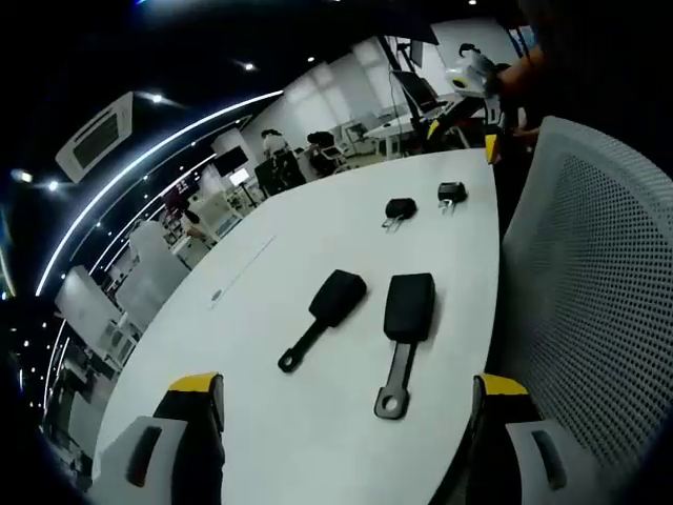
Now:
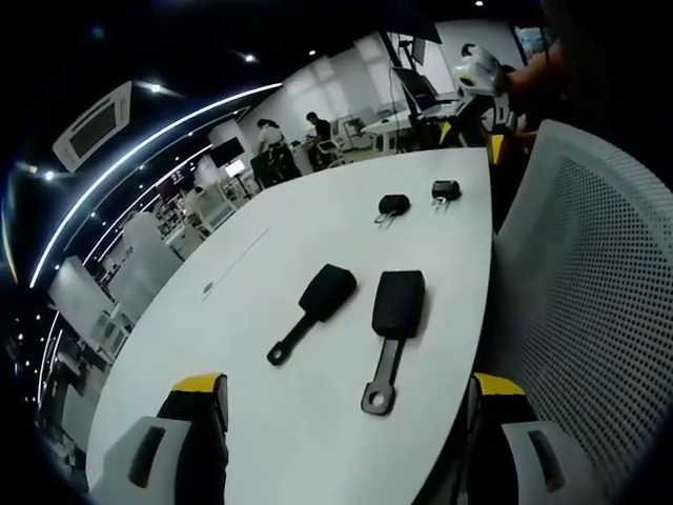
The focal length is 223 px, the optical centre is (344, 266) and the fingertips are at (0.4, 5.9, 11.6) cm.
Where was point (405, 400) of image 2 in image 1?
[418, 404]
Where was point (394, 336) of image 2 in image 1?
[406, 339]
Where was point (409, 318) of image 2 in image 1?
[421, 321]
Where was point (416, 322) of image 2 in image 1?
[428, 325]
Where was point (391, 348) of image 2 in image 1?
[403, 352]
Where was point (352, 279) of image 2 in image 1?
[362, 284]
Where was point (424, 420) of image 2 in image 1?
[438, 423]
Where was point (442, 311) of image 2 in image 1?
[452, 314]
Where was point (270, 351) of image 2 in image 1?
[281, 358]
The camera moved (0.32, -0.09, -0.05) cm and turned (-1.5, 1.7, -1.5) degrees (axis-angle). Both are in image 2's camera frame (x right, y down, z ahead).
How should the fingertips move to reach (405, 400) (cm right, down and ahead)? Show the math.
Match in image 1: (418, 404)
Lens distortion: too large to triangulate
Depth ≈ 17.7 cm
Right of the camera ≈ 5.7 cm
Down from the camera ≈ 12.5 cm
From the fingertips = (right, down, depth) − fingertips = (5.7, 12.5, 17.7) − (0.4, 5.9, 11.6) = (5.3, 6.6, 6.1) cm
Would closing now pinch that exact spot? no
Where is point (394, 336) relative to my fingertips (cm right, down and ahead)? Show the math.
Match in image 1: (406, 339)
Lens distortion: small
Corrected for the turn = (406, 339) rotated by (1.5, -1.7, 1.5) degrees = (397, 334)
Disparity in x = 397 − 394 = 3 px, too small to triangulate
Depth ≈ 21.6 cm
Right of the camera ≈ 5.1 cm
Down from the camera ≈ 7.1 cm
From the fingertips = (right, down, depth) − fingertips = (5.1, 7.1, 21.6) − (0.4, 5.9, 11.6) = (4.7, 1.2, 10.0) cm
Would closing now pinch that exact spot? no
